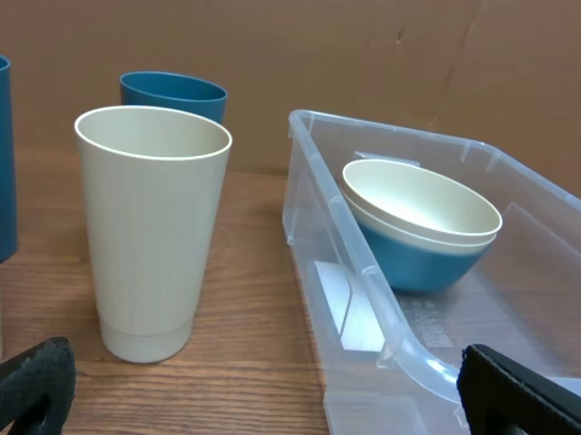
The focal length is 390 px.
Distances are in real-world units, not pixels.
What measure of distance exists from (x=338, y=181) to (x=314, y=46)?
0.199m

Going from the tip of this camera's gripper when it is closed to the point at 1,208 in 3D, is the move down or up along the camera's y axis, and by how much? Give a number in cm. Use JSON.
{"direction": "up", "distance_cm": 4.2}

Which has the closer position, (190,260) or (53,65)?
(190,260)

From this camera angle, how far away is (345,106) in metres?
0.595

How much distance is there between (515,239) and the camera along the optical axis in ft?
1.481

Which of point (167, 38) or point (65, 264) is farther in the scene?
point (167, 38)

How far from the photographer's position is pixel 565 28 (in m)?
0.590

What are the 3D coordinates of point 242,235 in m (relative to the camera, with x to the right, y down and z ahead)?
(-0.057, 0.021, 0.459)

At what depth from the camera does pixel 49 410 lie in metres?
0.081

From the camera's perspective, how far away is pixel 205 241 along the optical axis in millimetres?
249

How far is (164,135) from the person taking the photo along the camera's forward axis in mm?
264

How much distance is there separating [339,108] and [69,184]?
388 mm

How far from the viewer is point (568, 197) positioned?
0.406 m

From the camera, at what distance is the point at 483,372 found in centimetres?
8.8

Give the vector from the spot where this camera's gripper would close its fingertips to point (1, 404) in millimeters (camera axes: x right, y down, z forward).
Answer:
(-46, -1, -28)

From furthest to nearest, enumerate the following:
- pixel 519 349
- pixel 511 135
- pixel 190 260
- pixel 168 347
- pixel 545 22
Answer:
pixel 511 135, pixel 545 22, pixel 519 349, pixel 168 347, pixel 190 260

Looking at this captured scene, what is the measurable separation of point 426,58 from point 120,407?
574mm

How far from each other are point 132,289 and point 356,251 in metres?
0.138

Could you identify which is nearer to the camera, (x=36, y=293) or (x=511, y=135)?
(x=36, y=293)

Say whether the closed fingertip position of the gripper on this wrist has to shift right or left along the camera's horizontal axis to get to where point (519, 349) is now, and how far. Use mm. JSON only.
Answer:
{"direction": "right", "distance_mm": 225}

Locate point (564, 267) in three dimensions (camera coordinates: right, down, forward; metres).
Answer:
(0.262, 0.048, 0.388)

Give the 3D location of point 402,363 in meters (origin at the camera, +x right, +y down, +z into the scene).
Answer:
(0.043, 0.056, 0.153)

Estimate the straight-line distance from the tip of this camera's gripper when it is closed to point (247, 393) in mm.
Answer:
208

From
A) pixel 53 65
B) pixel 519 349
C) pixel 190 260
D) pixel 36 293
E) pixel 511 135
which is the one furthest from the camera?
pixel 511 135

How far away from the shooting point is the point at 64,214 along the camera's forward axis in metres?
0.417

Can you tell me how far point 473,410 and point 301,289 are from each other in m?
0.305

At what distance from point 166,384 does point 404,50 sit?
0.526 m
